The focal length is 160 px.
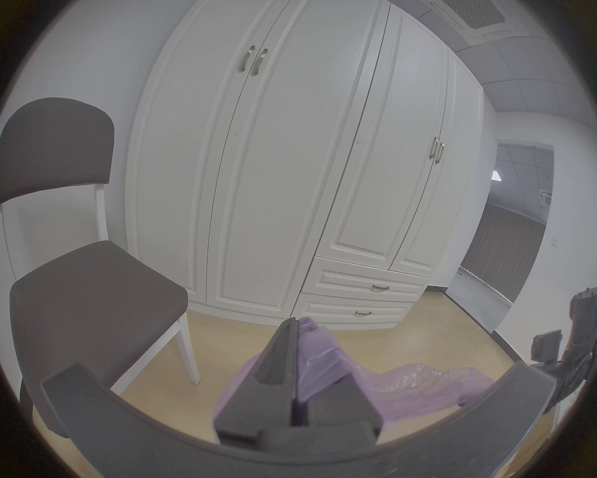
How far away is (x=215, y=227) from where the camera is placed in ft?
1.732

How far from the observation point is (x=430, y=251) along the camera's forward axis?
2.387 ft

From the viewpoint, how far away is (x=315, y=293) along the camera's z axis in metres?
0.699

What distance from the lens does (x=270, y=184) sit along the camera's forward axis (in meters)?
0.504

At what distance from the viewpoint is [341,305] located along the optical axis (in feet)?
2.472

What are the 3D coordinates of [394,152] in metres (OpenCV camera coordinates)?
(0.369, -0.329, 0.512)

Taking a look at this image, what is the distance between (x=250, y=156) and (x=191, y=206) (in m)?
0.265

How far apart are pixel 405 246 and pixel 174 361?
3.622ft

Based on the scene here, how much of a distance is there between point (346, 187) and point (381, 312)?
2.463ft

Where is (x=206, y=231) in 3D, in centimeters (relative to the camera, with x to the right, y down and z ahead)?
(-32.7, -2.9, 52.8)

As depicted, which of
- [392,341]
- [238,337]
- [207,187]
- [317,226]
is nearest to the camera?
[207,187]

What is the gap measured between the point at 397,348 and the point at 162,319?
1160 mm

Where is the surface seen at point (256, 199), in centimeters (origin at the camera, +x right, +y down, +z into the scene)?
(-13.6, -13.0, 51.6)

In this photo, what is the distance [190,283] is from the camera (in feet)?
1.960

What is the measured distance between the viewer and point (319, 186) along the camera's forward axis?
0.528m

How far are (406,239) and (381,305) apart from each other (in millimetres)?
394

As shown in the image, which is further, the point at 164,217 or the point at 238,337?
the point at 238,337

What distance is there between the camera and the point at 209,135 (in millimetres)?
414

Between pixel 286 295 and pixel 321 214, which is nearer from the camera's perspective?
pixel 321 214

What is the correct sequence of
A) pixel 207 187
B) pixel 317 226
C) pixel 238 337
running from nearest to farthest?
pixel 207 187 → pixel 317 226 → pixel 238 337

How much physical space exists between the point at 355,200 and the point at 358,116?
304 millimetres

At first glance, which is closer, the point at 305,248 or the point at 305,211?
the point at 305,211

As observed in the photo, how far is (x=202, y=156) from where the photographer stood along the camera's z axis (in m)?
0.435
